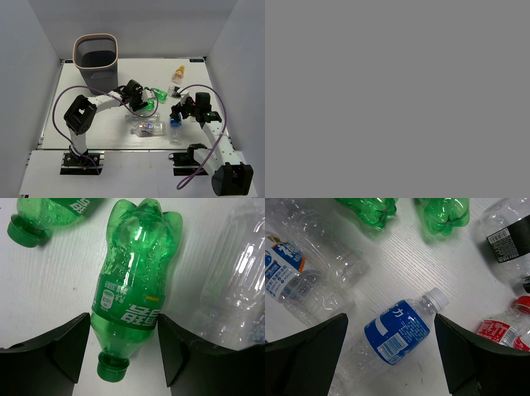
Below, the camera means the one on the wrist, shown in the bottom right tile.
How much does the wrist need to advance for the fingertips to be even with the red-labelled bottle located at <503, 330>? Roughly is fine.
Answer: 2 centimetres along the approach axis.
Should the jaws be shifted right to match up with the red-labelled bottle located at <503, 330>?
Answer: Yes.
